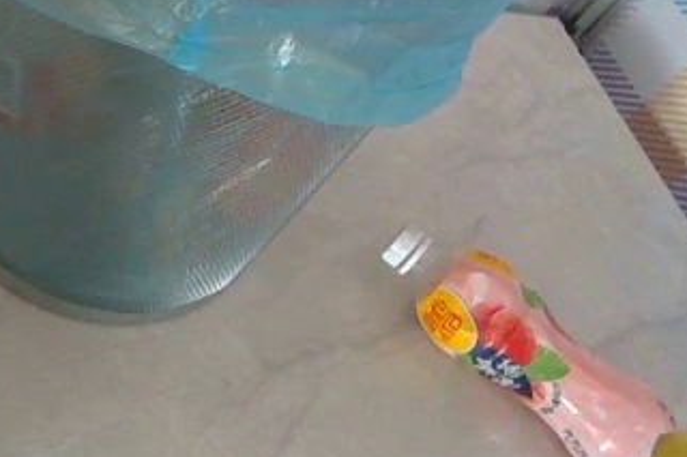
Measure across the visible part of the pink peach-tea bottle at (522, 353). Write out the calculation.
Real size ≈ 5.3 cm
Edge pixels: (497, 383), (553, 318)
Size in pixels = sqrt((553 - 497)^2 + (383 - 318)^2) = 86 px
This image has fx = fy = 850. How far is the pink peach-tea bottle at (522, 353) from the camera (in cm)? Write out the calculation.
Distance from the camera = focal length * real size / size in pixels = 850 * 5.3 / 86 = 52.4 cm
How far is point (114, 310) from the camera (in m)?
0.460
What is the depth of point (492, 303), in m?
0.514
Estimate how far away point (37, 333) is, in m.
0.456
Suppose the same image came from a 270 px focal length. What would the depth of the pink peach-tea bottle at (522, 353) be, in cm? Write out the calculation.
Distance from the camera = focal length * real size / size in pixels = 270 * 5.3 / 86 = 16.6 cm
